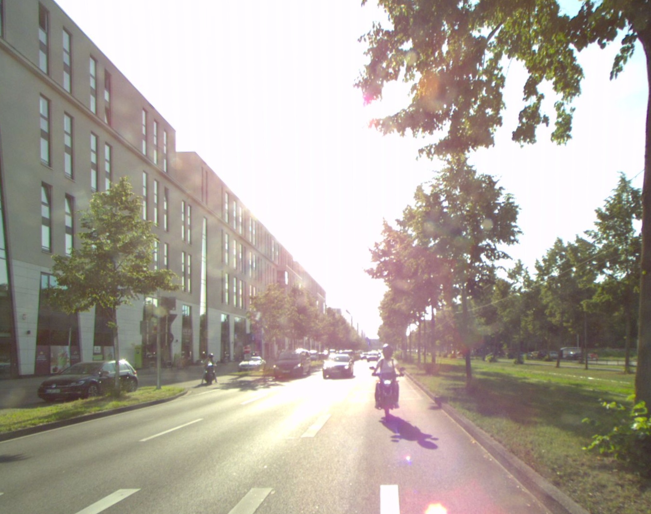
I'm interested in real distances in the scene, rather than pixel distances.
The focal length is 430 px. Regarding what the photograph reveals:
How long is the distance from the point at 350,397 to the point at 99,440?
8.34m

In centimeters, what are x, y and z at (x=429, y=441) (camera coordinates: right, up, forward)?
(191, -331, 723)

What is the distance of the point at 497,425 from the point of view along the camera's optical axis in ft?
25.5

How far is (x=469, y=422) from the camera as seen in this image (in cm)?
798

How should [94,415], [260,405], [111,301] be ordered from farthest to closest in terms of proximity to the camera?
1. [111,301]
2. [260,405]
3. [94,415]

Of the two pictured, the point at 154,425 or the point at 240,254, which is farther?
the point at 240,254

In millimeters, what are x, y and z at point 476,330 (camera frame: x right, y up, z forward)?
(22210, -10449, 60266)

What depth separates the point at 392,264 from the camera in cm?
2465

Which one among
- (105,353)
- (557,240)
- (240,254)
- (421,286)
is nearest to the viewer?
(421,286)

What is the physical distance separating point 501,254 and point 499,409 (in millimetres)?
6029

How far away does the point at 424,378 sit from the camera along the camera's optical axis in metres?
21.6

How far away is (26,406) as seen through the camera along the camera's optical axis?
16.1 m

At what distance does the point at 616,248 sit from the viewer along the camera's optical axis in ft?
73.5

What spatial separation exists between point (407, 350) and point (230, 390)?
36.1 m

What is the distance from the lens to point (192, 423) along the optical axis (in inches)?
422

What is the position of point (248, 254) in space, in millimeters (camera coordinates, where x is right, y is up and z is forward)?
(-12004, -93, 74918)

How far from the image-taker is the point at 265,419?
1078 centimetres

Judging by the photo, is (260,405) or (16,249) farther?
(16,249)

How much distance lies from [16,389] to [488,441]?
23937 millimetres

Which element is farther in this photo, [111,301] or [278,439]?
[111,301]

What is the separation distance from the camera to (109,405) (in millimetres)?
13867

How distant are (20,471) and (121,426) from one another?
423cm

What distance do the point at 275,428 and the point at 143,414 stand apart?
5.52 metres
